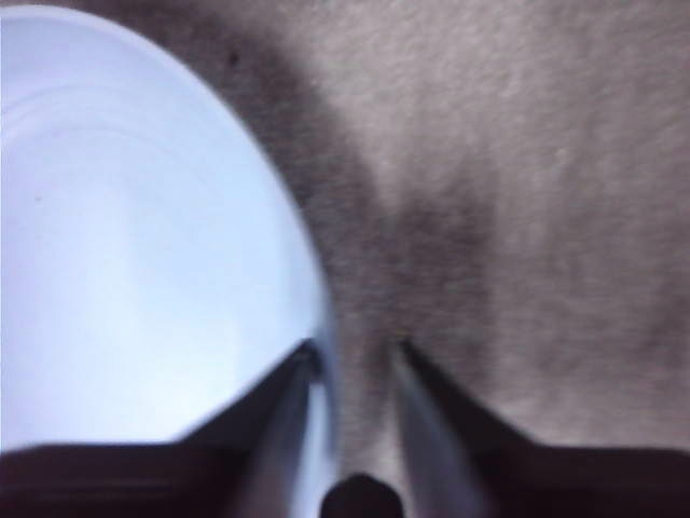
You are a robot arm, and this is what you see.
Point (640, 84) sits 4.3 inches from the camera.
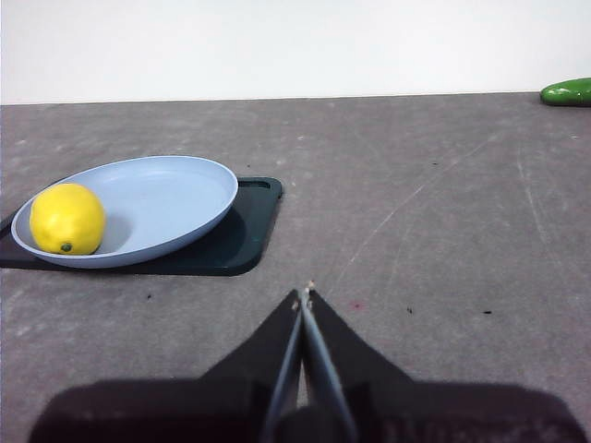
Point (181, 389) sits 2.2 inches from the camera.
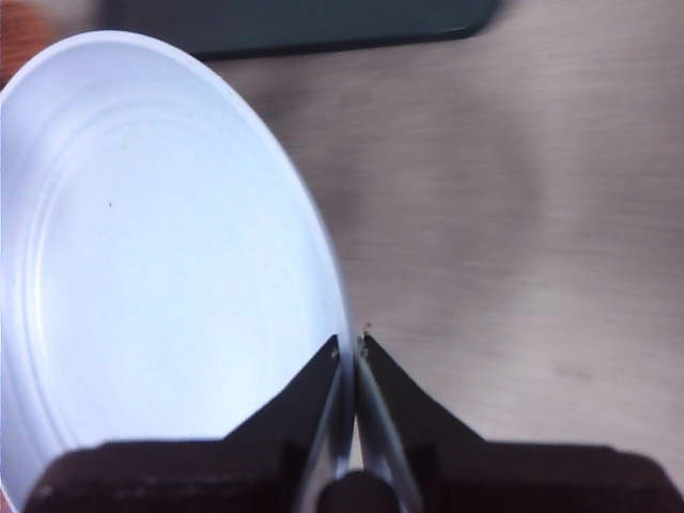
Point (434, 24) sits 9.5 inches from the camera.
